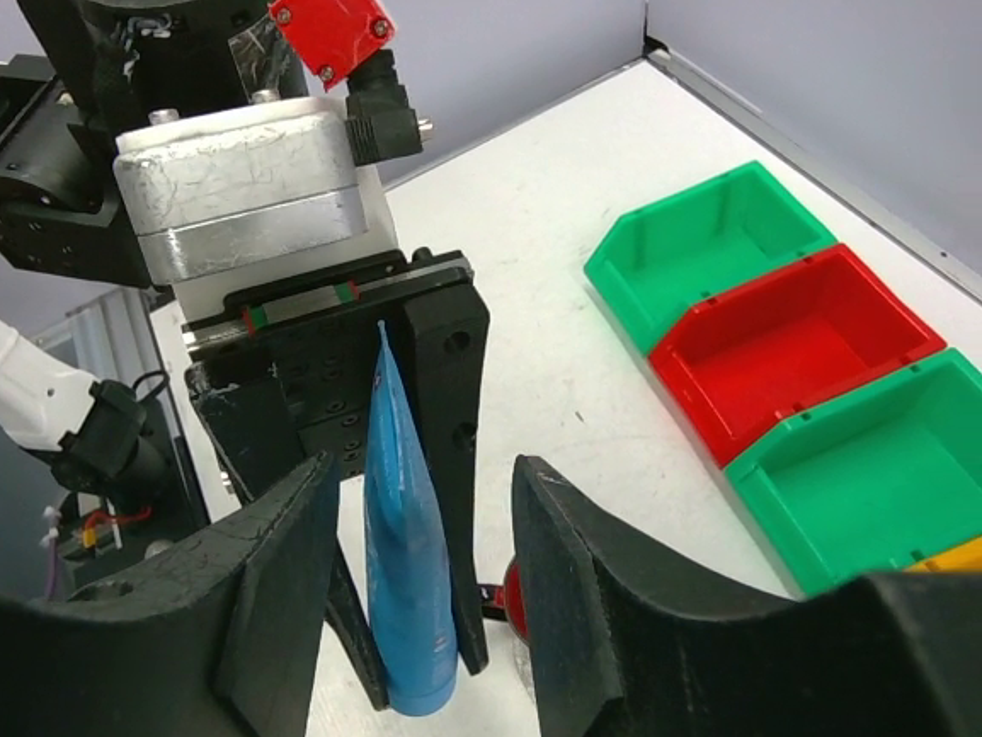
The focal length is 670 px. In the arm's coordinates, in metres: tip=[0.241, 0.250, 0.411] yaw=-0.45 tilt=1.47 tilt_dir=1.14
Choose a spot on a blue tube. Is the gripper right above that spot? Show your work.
Blue tube: pixel (411, 617)
Spot straight below the gripper: (453, 535)
Offset right in the image ≈ -0.015 m
Offset up in the image ≈ -0.016 m
Image right, in the arm's axes = (cos(yaw), sin(yaw)) = (cos(-0.45), sin(-0.45)) = (0.900, -0.435)
Image up, in the arm's axes = (-sin(yaw), cos(yaw)) = (0.435, 0.900)
Move = offset right × image right + offset up × image up = -0.015 × (0.900, -0.435) + (-0.016) × (0.435, 0.900) = (-0.020, -0.008) m
Target = tip + move = (0.241, 0.250) + (-0.020, -0.008) = (0.221, 0.242) m
Length of the move = √((-0.020)² + (-0.008)²) = 0.022 m
Lined up (within 0.02 m)? 0.022 ≥ 0.02, so no
